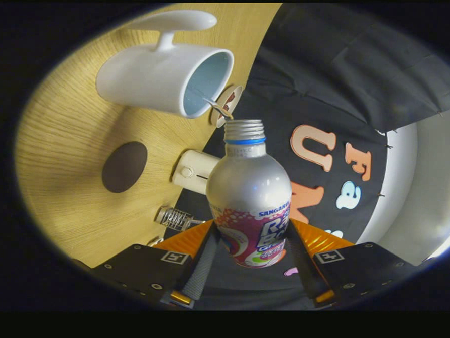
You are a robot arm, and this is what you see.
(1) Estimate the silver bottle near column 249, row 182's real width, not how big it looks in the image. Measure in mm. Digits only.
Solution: 59
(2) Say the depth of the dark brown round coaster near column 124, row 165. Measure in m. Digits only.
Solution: 0.169
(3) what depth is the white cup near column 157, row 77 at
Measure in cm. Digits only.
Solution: 7.5
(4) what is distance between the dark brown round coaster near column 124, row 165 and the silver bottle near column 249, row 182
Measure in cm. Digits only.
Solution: 17.7
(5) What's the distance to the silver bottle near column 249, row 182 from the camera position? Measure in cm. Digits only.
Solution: 9.9
